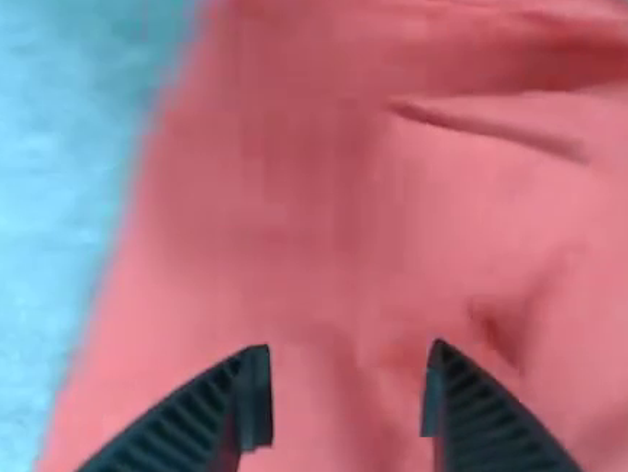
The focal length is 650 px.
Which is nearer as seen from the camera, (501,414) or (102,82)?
(501,414)

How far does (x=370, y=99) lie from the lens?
181mm

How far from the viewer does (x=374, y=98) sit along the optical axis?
0.180 m

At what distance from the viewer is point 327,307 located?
0.193 metres

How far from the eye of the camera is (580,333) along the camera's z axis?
187 mm

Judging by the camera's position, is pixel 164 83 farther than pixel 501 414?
Yes

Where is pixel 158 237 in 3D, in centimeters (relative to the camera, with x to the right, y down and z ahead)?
(-4.6, 0.0, 19.4)

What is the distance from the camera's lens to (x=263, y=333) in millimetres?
196

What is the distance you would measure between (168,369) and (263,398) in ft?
0.296

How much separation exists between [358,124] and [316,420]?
90 millimetres

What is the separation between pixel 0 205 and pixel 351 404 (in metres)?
0.122

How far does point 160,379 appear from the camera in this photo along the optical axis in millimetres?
203

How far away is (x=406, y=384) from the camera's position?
0.640 ft

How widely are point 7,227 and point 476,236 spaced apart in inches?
5.49

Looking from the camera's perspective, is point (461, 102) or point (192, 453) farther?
point (461, 102)

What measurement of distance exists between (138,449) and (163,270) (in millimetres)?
102

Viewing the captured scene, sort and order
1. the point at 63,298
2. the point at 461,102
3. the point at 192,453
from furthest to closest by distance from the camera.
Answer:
the point at 63,298 > the point at 461,102 > the point at 192,453

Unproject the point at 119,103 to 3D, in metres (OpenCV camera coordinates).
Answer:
(-0.056, -0.038, 0.188)

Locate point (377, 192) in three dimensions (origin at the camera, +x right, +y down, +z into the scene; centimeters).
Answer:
(1.8, -1.2, 18.5)

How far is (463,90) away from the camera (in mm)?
178

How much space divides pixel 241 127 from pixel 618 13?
103 mm

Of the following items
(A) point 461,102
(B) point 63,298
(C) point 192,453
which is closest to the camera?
(C) point 192,453

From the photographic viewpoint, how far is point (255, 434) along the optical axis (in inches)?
4.72
